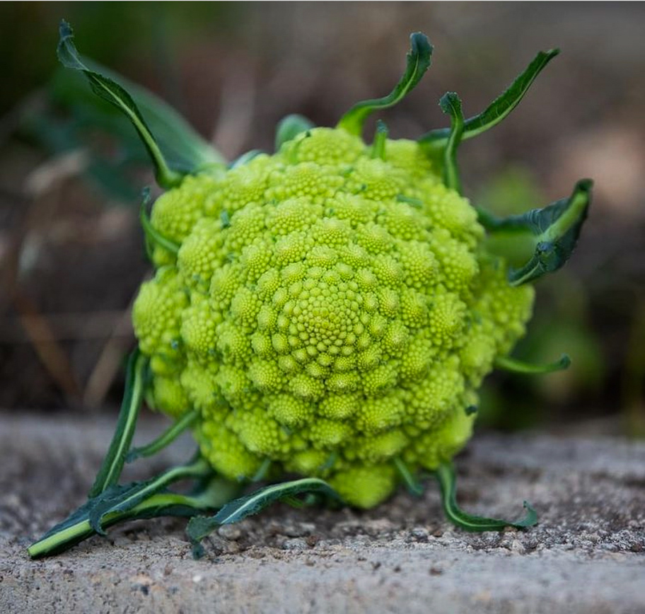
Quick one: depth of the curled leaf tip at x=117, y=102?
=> 38.9 centimeters
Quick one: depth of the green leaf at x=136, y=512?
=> 37.2 centimeters
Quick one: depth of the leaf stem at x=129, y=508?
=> 36.8 centimeters
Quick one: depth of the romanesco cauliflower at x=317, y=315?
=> 36.3 centimeters
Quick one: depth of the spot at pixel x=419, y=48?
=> 38.2 centimeters
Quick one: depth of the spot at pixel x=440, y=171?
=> 41.3 centimeters
